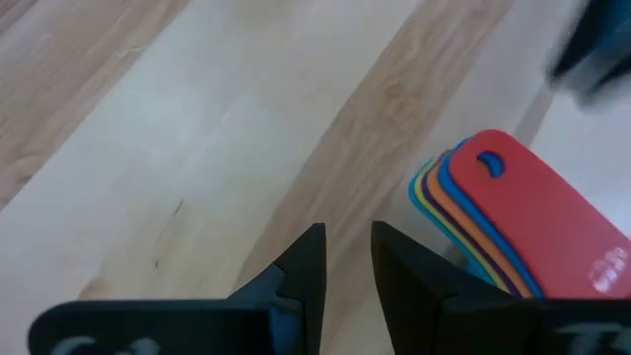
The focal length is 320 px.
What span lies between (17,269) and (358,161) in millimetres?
140

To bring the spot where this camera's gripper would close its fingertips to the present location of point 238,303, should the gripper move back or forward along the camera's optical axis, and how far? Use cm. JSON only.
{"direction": "back", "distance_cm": 7.4}

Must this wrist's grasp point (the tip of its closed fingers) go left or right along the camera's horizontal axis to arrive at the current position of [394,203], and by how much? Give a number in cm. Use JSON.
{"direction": "right", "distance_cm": 2.9}

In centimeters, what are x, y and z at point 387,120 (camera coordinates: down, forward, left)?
(-3.1, 16.3, -3.6)

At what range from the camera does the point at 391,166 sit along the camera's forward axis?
163 mm

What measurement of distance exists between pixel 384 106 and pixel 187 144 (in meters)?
0.096

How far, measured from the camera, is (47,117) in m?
0.118

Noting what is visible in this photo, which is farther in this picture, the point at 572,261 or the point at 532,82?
the point at 532,82

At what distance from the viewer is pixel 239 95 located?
0.140 metres

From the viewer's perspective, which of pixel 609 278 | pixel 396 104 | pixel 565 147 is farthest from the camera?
pixel 565 147

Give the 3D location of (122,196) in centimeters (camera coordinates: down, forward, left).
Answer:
(0.6, 12.4, 7.7)

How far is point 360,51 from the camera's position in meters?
0.160

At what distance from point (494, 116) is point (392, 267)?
14.5 centimetres

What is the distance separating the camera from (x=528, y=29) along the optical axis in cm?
19.6

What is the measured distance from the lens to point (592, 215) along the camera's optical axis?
115mm

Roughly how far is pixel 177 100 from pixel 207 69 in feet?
0.060

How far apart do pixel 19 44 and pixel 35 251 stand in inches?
3.00

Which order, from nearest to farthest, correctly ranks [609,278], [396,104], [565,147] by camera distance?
[609,278]
[396,104]
[565,147]

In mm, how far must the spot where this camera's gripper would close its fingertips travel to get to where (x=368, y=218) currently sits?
49

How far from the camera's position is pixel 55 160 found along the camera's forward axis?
0.387ft

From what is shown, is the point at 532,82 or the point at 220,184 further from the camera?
the point at 532,82

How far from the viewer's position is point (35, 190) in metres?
0.116

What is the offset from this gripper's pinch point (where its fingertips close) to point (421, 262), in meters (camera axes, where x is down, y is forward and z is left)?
(0.000, -0.036, -0.014)

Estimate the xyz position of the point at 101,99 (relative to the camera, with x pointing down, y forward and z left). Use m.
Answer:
(-0.032, 0.124, 0.085)

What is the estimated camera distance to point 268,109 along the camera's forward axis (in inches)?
5.67

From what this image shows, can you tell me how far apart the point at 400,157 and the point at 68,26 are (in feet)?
0.501

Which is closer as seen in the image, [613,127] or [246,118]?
[246,118]
